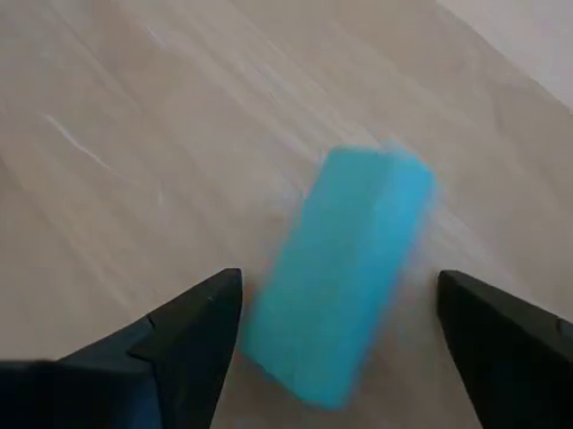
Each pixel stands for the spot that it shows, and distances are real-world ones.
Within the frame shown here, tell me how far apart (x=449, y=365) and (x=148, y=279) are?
3.47 inches

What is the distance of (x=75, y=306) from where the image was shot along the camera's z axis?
11.8cm

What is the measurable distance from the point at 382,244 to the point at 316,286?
1.9 centimetres

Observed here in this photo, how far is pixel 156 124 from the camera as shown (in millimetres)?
124

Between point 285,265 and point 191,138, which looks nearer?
point 285,265

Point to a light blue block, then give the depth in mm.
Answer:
(340, 286), 94 mm

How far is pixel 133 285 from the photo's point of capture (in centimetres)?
11.7

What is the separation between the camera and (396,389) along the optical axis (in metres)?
0.102

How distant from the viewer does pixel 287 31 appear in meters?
0.123

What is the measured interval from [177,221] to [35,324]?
0.053 meters

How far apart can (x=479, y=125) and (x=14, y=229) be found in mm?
146

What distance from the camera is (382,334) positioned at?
0.343 feet

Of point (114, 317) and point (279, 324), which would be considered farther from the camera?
point (114, 317)

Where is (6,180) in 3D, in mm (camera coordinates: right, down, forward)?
(-91, -11, 129)

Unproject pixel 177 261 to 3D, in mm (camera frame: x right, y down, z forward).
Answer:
(-32, 14, 116)

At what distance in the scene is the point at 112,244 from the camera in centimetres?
12.0

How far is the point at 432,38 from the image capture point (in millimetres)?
116

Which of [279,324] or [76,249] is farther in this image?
[76,249]
